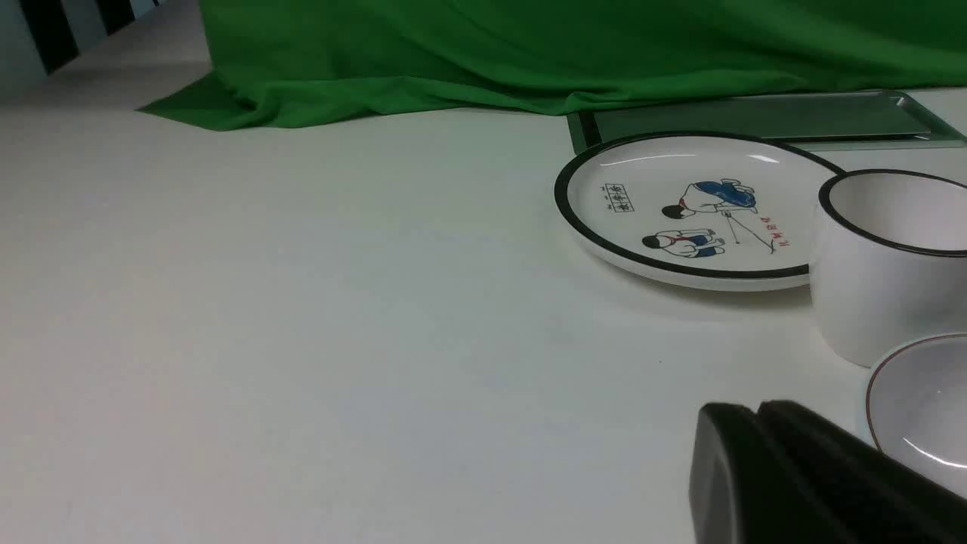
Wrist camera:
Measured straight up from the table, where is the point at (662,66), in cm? 2.8 centimeters
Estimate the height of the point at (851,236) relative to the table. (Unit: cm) 7.3 centimeters
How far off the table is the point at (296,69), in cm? 3.6 centimeters
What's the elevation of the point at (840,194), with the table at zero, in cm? 7.1 centimeters
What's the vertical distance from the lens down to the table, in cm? 22.5 centimeters
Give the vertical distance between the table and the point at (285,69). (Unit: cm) 3.7 centimeters
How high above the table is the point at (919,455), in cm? 0.0 centimeters
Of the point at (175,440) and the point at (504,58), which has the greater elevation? the point at (504,58)
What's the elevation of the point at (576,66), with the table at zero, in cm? 3.1 centimeters
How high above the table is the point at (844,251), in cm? 6.4 centimeters
